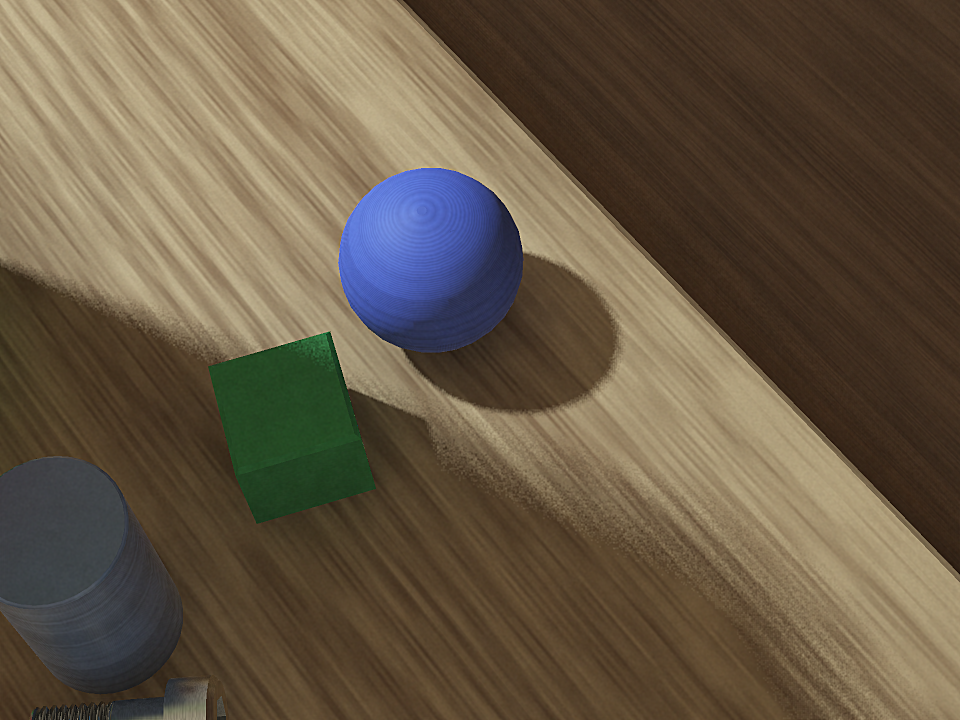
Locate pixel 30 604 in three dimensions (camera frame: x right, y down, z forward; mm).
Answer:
(-82, 45, 350)

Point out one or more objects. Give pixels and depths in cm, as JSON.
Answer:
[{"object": "cube", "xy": [291, 427], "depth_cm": 38.9}, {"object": "ball", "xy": [430, 260], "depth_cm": 39.3}]

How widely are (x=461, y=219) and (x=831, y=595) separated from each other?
108 millimetres

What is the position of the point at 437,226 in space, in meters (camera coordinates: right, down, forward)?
(-0.009, -0.027, 0.394)

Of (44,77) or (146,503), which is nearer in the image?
(146,503)

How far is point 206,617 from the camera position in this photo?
0.399 metres

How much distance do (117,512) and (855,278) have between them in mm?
652

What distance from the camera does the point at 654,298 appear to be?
42.7 cm

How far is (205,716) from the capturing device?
14.56 inches

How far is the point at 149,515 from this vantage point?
411 mm

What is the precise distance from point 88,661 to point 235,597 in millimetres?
37

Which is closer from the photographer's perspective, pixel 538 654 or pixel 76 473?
pixel 76 473

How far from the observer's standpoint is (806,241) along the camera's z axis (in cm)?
97.6

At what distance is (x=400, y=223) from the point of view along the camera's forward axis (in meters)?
0.395

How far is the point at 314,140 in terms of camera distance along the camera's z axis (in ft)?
1.492

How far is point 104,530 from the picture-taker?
35.6 cm

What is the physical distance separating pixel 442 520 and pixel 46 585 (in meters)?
0.090

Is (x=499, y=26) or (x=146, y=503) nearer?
(x=146, y=503)
